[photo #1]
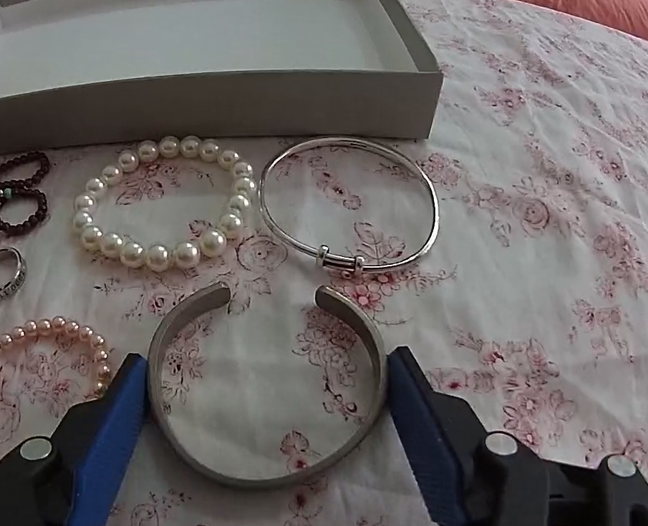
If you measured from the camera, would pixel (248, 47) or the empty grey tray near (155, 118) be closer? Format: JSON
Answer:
{"value": "empty grey tray near (155, 118)"}
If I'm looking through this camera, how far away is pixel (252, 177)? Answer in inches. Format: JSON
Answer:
{"value_in": 6.5}
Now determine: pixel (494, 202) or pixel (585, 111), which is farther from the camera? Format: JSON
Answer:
{"value": "pixel (585, 111)"}
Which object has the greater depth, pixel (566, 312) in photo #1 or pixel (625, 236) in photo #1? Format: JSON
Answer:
{"value": "pixel (625, 236) in photo #1"}
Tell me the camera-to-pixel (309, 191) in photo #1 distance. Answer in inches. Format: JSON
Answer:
{"value_in": 6.6}
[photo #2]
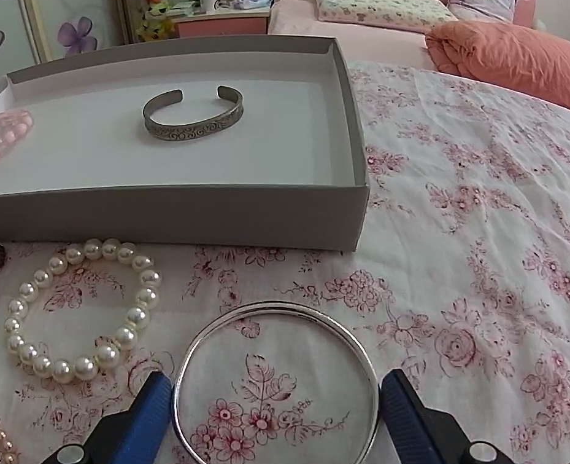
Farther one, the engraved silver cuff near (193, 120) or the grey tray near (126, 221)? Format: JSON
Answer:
{"value": "engraved silver cuff"}
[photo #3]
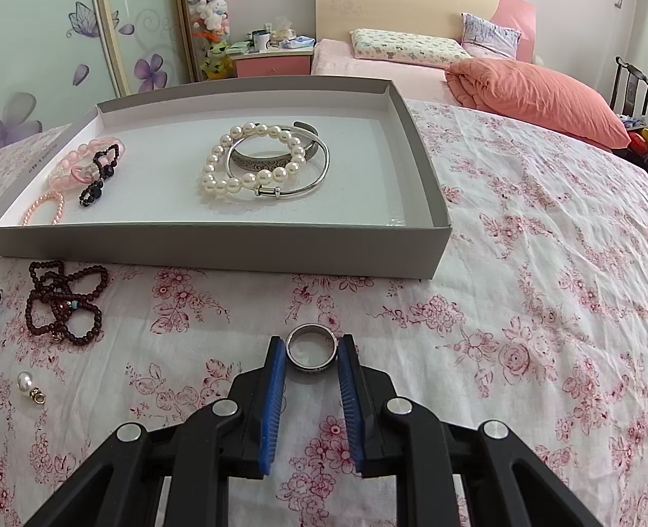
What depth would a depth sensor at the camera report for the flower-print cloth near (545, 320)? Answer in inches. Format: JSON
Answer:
{"value_in": 5.3}
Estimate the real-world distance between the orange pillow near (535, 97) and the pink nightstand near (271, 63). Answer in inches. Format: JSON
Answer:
{"value_in": 54.7}
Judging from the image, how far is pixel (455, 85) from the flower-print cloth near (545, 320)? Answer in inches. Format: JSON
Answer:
{"value_in": 52.5}
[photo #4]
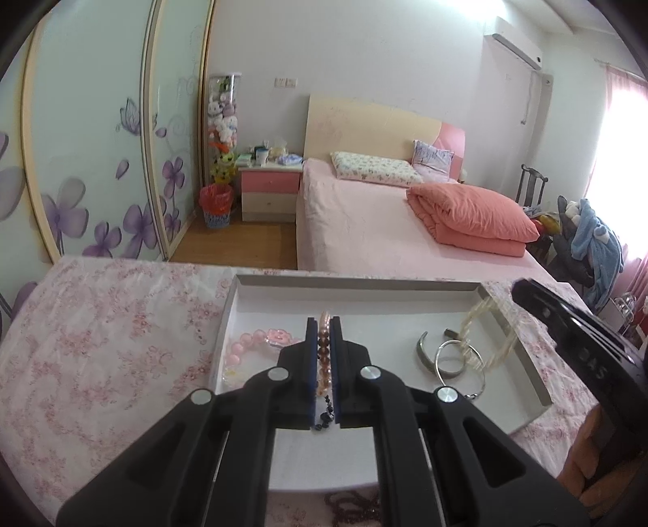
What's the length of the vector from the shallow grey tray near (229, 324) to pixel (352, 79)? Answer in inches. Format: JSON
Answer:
{"value_in": 82.5}
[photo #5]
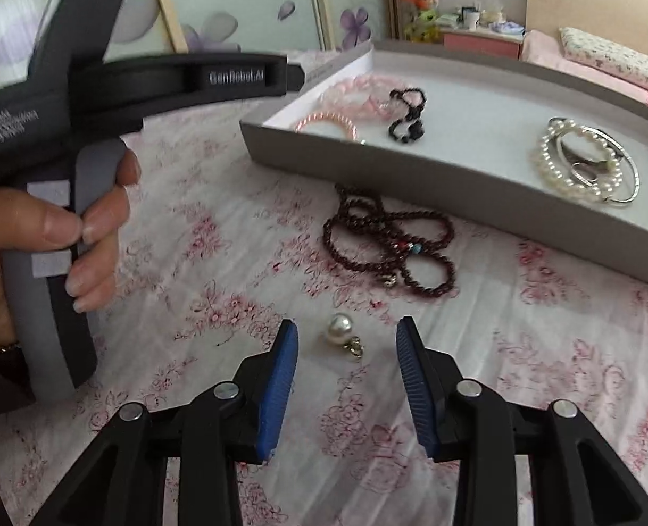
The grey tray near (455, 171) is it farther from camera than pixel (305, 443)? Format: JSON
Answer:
{"value": true}
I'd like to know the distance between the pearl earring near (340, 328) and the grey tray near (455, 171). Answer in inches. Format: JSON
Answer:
{"value_in": 3.4}
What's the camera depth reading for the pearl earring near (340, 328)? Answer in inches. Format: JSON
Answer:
{"value_in": 5.1}
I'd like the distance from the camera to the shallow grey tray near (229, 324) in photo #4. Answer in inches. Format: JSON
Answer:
{"value_in": 8.8}
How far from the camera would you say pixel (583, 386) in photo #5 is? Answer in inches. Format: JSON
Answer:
{"value_in": 3.8}
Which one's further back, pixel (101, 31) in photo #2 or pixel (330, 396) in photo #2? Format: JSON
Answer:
{"value": "pixel (101, 31) in photo #2"}
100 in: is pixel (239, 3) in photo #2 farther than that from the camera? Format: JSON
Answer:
{"value": false}
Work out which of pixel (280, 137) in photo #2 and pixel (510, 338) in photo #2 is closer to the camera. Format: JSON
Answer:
{"value": "pixel (510, 338) in photo #2"}
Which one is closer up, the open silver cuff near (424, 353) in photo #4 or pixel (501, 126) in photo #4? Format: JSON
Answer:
{"value": "open silver cuff near (424, 353) in photo #4"}
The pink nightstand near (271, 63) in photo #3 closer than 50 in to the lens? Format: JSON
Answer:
{"value": false}
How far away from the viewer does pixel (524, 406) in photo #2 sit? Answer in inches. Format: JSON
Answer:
{"value_in": 4.3}
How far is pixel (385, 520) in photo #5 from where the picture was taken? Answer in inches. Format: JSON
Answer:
{"value_in": 3.4}
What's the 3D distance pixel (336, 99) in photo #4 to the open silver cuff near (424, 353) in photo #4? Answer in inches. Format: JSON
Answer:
{"value_in": 78.0}
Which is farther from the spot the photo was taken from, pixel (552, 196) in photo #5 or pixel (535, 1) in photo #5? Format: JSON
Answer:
{"value": "pixel (535, 1) in photo #5"}
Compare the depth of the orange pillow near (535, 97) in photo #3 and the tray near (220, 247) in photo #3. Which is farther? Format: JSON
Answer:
{"value": "orange pillow"}
